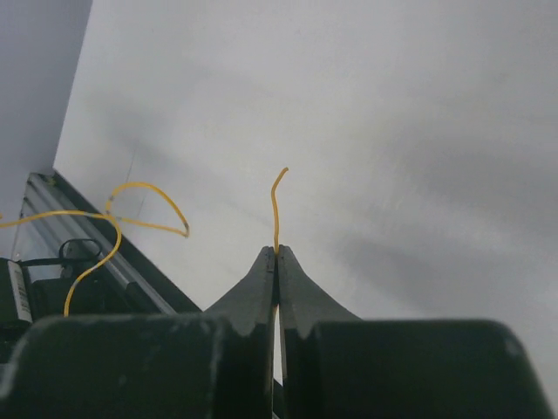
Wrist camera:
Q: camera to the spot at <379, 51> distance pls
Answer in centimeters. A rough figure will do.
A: Depth: 21 centimeters.
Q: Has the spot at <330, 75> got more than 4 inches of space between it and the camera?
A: Yes
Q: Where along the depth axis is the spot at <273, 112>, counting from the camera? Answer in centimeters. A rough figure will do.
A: Around 26 centimeters.
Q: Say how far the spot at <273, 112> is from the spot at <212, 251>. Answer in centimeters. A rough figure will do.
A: The distance is about 12 centimeters.
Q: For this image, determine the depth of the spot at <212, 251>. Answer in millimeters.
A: About 287 millimeters.
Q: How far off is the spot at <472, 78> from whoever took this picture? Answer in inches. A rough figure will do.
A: Around 7 inches.
